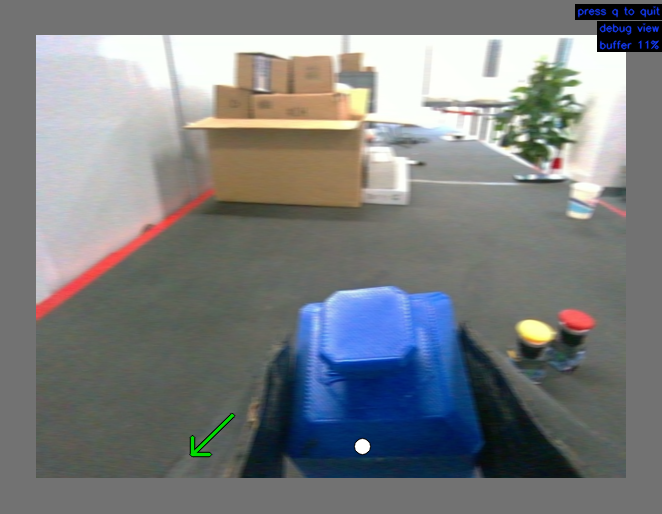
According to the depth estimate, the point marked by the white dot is 0.077 m from the camera.
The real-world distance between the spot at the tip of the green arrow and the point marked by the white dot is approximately 0.033 m.
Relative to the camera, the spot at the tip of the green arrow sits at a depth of 0.064 m.
